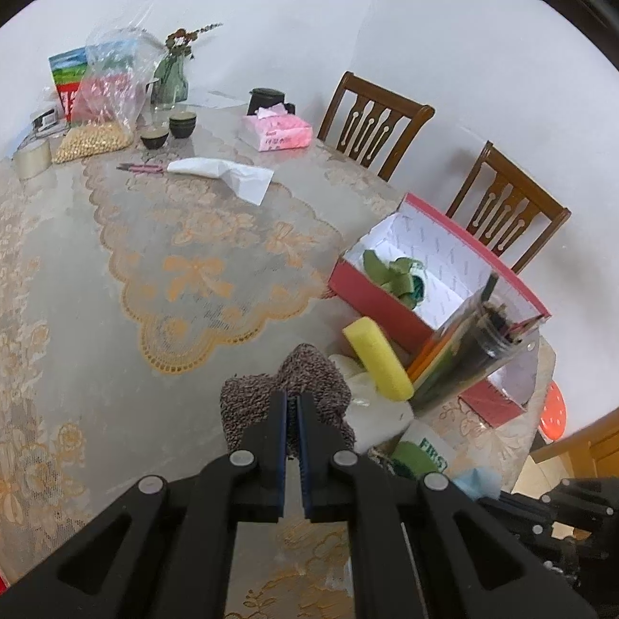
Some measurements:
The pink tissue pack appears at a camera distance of 49.8 centimeters.
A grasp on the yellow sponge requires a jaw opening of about 2.5 centimeters.
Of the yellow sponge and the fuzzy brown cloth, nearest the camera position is the fuzzy brown cloth.
